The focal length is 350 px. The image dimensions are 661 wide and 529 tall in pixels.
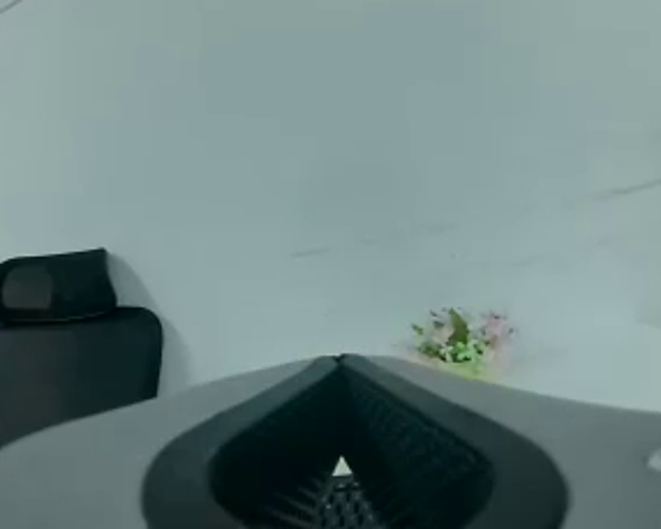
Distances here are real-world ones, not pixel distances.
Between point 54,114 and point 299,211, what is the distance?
0.797 meters

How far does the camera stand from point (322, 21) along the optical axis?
695 millimetres

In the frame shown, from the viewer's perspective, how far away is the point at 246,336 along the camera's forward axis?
0.758 metres

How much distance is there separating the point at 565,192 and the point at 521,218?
4.83 inches

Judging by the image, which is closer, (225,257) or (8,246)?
(225,257)

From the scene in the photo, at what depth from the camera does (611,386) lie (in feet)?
2.247

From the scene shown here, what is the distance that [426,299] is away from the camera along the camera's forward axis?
0.715 meters

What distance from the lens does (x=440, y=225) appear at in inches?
27.69

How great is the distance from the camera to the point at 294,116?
2.353 feet

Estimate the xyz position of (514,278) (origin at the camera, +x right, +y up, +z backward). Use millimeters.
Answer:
(384, -39, -695)

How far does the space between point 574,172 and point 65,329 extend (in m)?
1.192

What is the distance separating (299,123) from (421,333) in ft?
1.655

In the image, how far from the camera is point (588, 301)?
682mm

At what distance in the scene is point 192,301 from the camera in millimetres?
767

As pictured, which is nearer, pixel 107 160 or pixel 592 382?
pixel 592 382

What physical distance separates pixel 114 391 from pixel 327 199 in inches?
24.41

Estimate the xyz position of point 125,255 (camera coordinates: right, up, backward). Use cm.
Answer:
(-49.5, 0.8, -77.8)

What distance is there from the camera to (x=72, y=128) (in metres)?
0.776

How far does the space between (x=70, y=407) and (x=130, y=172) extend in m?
0.564

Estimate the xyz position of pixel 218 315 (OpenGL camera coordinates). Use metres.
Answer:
(-0.246, -0.117, -0.762)

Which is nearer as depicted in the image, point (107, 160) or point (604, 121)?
point (604, 121)
